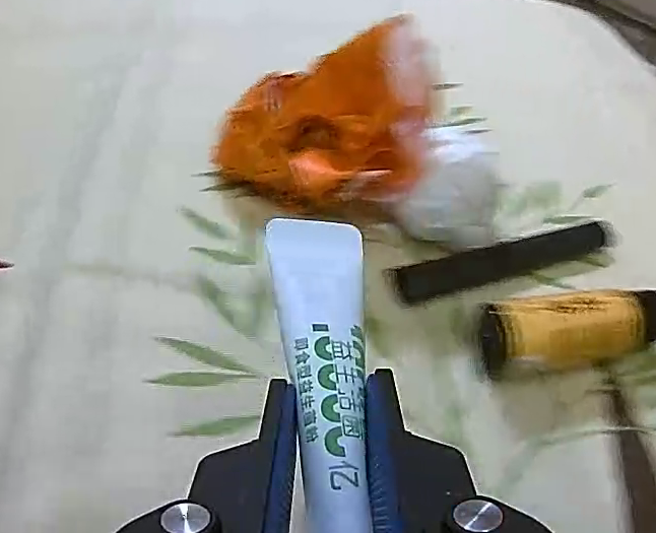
how far away is pixel (x=242, y=3) from the camera in this shot
Roughly 36 centimeters
Which is nearer to the camera, would you say: pixel (x=227, y=329) or pixel (x=57, y=525)?
Pixel (x=57, y=525)
how far is it pixel (x=57, y=525) to pixel (x=489, y=348)
Roughly 13 centimeters
How much more depth does pixel (x=181, y=86) have than pixel (x=27, y=165)?
Roughly 5 centimeters
